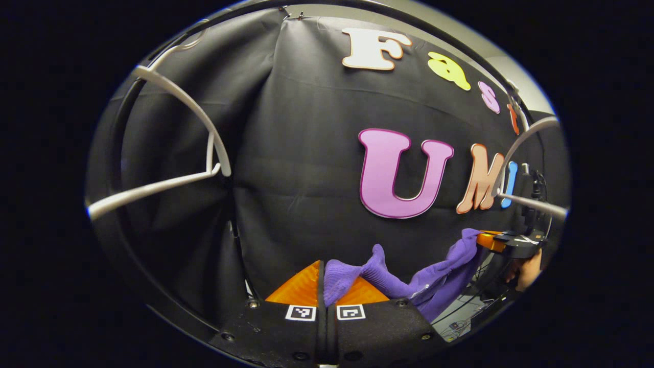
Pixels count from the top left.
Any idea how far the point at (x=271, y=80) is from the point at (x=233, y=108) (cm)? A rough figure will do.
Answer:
16 cm
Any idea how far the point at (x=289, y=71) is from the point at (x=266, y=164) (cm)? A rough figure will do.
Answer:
32 cm
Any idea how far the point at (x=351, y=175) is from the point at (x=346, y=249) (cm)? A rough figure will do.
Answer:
24 cm
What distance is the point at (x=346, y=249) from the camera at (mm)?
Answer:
447 mm
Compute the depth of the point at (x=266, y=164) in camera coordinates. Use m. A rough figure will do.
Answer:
0.38 m
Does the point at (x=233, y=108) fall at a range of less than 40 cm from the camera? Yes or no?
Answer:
yes
